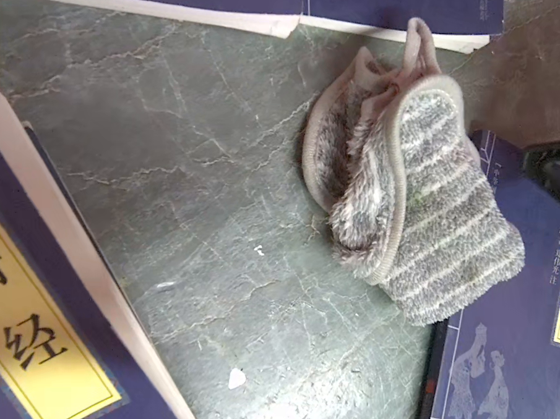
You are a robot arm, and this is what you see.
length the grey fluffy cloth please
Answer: Roughly 5.0 in
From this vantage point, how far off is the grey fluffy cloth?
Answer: Roughly 7.9 in
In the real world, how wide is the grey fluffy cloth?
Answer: Roughly 3.0 in
